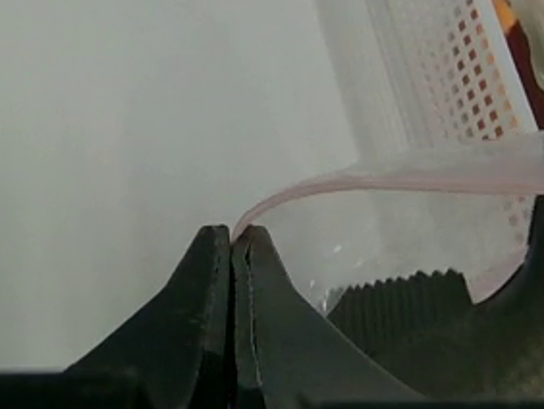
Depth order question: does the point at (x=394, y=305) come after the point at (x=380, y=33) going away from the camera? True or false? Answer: False.
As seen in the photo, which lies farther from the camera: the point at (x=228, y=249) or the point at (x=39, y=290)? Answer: The point at (x=39, y=290), I'd say.
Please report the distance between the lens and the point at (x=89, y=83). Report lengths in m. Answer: Close to 0.403 m.
